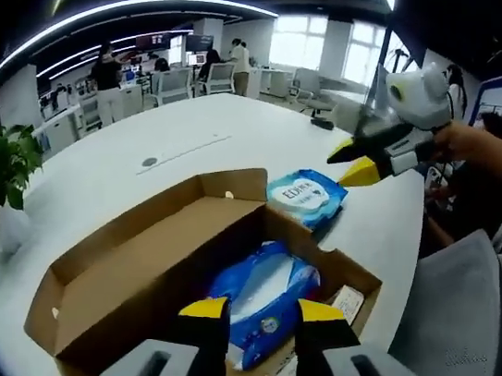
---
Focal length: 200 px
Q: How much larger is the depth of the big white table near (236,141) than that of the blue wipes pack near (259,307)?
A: 399 millimetres.
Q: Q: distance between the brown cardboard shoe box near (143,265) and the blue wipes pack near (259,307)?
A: 119 millimetres.
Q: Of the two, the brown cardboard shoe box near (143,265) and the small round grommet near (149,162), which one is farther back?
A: The small round grommet.
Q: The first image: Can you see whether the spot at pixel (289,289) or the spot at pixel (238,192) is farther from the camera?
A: The spot at pixel (238,192).
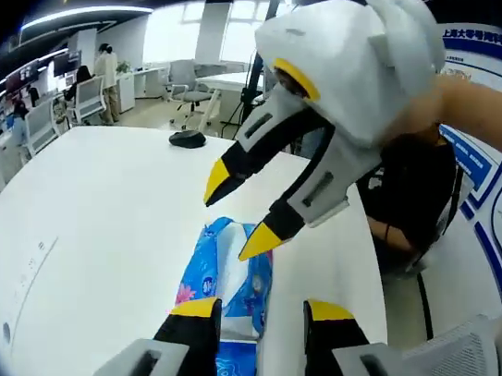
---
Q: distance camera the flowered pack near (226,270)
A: 179 millimetres.
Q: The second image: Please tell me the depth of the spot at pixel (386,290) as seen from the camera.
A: 980 millimetres.
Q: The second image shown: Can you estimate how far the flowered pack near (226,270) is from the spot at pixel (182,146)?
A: 397 millimetres.
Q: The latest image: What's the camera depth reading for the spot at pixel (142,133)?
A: 546 millimetres.
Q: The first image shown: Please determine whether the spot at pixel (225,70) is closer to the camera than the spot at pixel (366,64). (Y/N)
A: Y.
